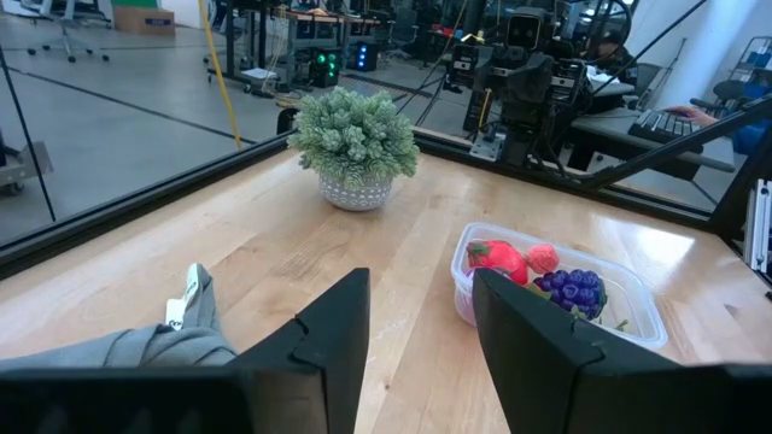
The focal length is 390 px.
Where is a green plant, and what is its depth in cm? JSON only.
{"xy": [357, 146], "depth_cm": 41.9}
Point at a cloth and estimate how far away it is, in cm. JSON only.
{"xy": [157, 345], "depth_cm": 23.8}
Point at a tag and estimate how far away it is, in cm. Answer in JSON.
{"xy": [175, 305], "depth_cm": 29.8}
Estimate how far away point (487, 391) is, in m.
0.286
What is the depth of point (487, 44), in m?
0.554
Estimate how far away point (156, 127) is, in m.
2.750
